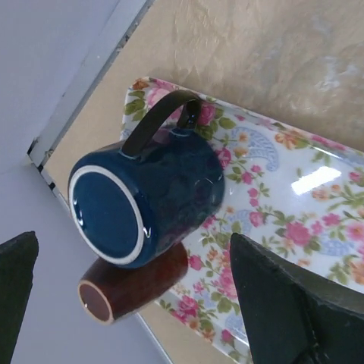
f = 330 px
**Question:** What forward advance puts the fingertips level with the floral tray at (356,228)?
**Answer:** 1.3 in.

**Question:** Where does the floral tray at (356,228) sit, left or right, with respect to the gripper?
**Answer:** Right.

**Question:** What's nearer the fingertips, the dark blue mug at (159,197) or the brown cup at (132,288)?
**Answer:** The dark blue mug.

